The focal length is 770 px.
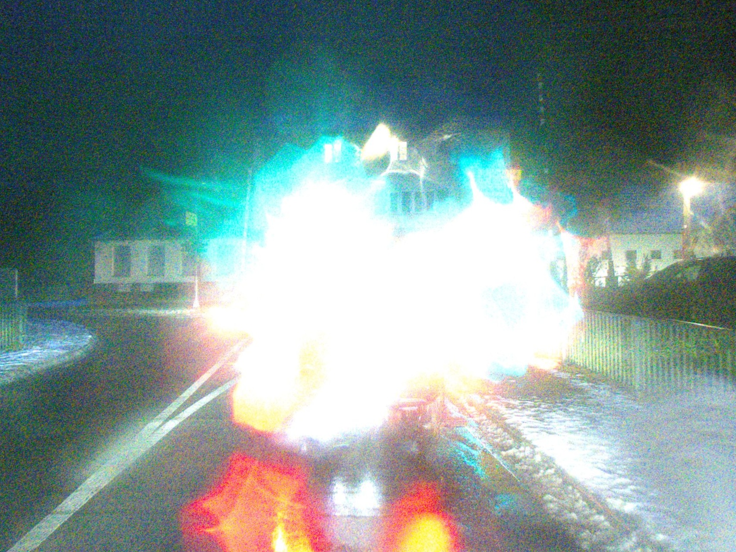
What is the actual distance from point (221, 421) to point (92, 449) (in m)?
1.49

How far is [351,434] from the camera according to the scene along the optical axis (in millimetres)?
7273

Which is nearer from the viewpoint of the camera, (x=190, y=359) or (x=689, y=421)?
(x=689, y=421)

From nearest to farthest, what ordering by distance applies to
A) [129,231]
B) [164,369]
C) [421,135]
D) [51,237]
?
[164,369]
[421,135]
[129,231]
[51,237]

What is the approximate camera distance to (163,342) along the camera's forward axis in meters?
48.4

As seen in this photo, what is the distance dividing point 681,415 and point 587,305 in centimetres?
417

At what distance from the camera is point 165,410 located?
9.07m

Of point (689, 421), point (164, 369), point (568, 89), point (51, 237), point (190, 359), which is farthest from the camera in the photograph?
point (51, 237)

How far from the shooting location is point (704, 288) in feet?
44.3

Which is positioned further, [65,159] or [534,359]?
[65,159]

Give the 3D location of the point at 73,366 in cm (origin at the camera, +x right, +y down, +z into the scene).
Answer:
(-535, 157, 1382)

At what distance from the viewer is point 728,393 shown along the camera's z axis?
7133 millimetres

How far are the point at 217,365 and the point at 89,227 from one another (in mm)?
54015

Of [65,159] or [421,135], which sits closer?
[421,135]

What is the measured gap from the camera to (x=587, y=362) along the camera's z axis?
11.3 meters

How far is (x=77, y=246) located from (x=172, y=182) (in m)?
11.6

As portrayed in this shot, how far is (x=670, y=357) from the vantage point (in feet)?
27.5

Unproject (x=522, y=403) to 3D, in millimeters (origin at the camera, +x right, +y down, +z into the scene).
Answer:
(1769, 1390, 8852)

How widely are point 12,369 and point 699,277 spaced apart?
1162 centimetres

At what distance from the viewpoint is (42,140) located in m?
64.5

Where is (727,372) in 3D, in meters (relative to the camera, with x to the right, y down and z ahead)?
(3.32, 0.85, 7.18)

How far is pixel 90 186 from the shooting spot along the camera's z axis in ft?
216

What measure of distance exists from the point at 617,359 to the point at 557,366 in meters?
2.47
